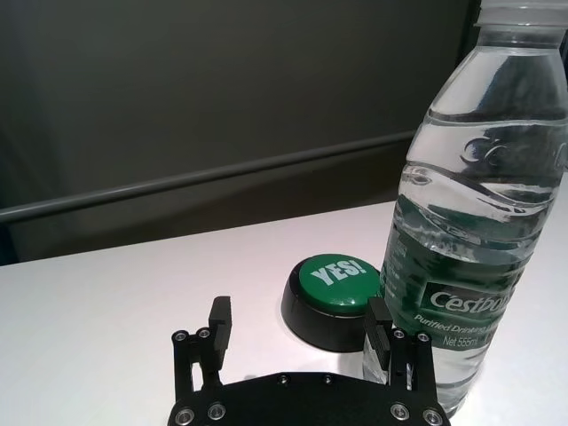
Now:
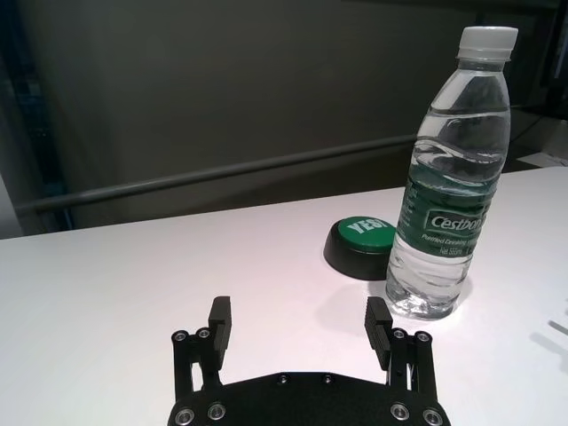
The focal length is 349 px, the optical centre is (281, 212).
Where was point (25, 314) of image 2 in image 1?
out of view
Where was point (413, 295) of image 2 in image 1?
hidden
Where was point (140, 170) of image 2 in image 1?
[89, 184]
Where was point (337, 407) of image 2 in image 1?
on the gripper
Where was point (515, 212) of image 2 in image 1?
hidden
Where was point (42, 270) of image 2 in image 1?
out of view
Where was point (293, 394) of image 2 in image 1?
on the gripper
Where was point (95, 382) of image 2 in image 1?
out of view
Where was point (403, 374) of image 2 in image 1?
on the gripper
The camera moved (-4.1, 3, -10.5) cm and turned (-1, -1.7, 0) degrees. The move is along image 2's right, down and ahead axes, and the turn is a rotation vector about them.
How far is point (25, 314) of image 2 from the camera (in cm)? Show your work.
Match in image 1: out of view, so can't triangulate
Depth by eye ≈ 32.1 cm
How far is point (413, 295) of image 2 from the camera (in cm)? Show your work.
Match in image 1: hidden, so can't triangulate
Depth by eye ≈ 29.9 cm
